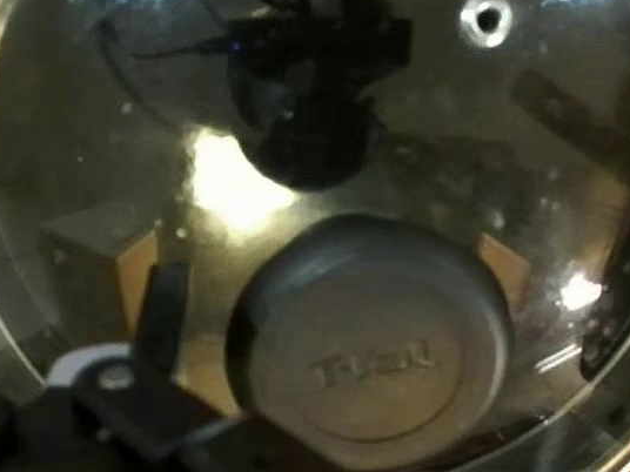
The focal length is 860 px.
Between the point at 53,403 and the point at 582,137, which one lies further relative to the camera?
the point at 582,137

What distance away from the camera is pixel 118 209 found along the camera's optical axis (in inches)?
8.99

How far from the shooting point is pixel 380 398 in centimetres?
16.3

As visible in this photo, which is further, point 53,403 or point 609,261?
point 609,261

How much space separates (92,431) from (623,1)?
166 mm

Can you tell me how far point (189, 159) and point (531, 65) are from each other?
0.09m

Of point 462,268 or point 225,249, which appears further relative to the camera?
point 225,249

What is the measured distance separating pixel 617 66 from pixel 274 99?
8.7 cm

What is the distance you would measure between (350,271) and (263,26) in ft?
0.28

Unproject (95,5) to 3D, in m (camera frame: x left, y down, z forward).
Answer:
(0.053, -0.056, 0.205)

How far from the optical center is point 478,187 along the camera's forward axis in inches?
9.29

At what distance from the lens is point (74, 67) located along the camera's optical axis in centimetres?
21.2

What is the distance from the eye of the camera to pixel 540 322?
0.25 meters

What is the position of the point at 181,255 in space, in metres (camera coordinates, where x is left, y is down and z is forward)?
(0.037, 0.005, 0.235)

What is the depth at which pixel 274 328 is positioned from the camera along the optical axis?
15.6cm

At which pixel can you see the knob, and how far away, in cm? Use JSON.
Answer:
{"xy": [377, 344], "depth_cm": 16.0}

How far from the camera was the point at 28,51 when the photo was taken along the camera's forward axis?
8.13 inches

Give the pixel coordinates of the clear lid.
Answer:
[408,140]

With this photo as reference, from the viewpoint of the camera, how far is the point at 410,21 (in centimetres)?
21.7
